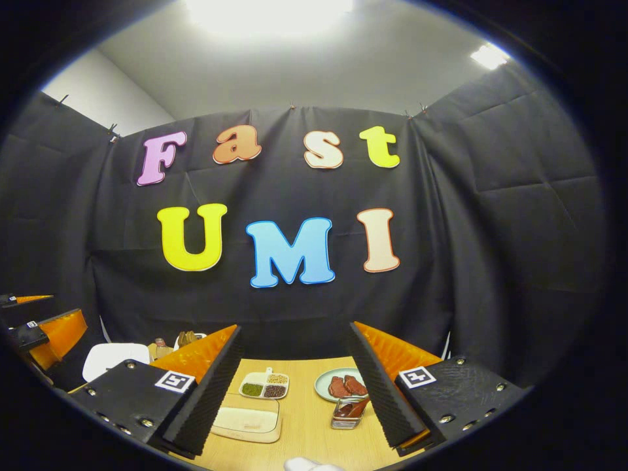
1. Using depth, how far is the point at (250, 186) from the point at (350, 220)? (Unit: m)
Just about 0.444 metres.
2. What's the camera's distance to the point at (165, 131)? (Unit: m)
It's 0.789 metres away.
3. What's the as-the-crow-flies distance from the point at (165, 131) to the point at (209, 314)? (Unit: m)
It's about 1.082 metres.
4. Quick one: depth of the point at (174, 154)? (Unit: m)
Roughly 0.783 metres.
5. What's the distance to the point at (345, 312) from the camera position? (Unit: m)
0.807 metres or so.
6. Not the pixel distance, the real one: how far is the point at (393, 309) from the point at (174, 154)? (Unit: m)
Just about 1.303 metres.
